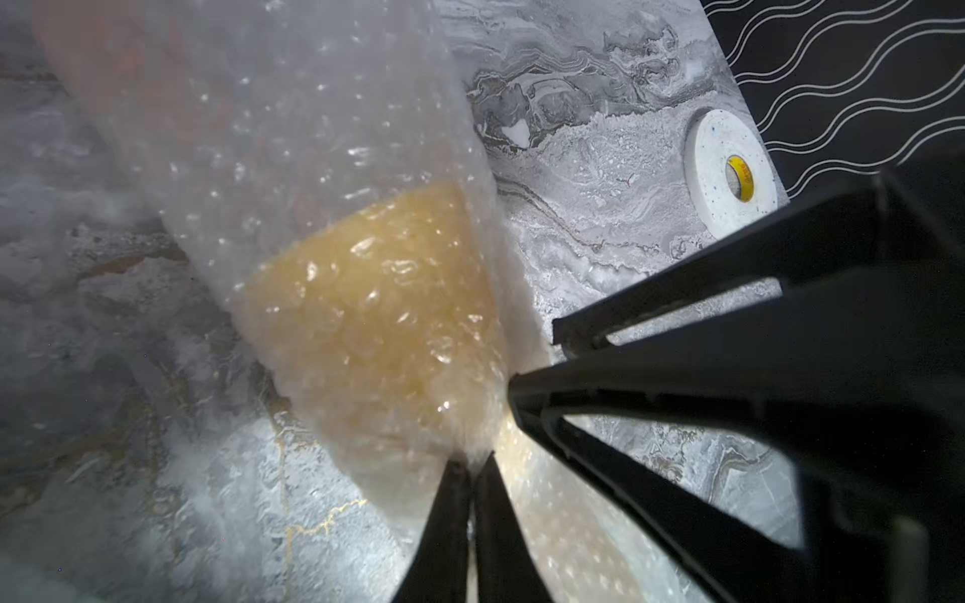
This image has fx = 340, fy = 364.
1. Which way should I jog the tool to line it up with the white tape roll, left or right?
right
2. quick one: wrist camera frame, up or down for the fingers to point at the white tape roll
up
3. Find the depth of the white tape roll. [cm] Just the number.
30.7
